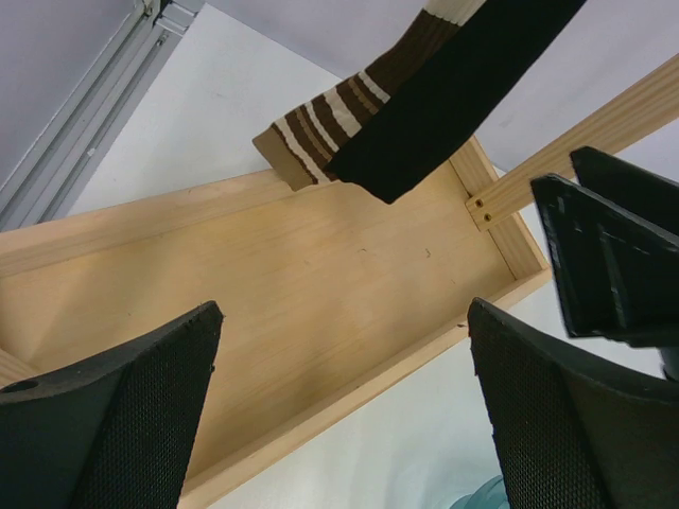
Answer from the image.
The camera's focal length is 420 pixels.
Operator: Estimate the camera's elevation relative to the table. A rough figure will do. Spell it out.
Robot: Sixteen inches
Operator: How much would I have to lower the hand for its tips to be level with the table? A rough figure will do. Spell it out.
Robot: Ten inches
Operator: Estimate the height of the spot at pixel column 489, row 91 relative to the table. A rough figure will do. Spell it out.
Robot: Eleven inches
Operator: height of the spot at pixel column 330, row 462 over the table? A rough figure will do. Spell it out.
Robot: Zero inches
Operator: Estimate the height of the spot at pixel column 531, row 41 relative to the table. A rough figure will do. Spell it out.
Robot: Twelve inches
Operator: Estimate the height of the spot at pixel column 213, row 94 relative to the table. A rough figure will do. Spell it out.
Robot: Zero inches
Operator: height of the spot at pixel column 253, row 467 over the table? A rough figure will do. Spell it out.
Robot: Two inches
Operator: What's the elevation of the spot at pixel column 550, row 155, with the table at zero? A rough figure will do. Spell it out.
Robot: Six inches
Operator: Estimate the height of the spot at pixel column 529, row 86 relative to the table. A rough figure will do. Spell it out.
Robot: Five inches
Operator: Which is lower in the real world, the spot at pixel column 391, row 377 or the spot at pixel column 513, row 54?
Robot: The spot at pixel column 391, row 377
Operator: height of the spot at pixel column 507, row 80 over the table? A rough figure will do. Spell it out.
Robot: Eleven inches
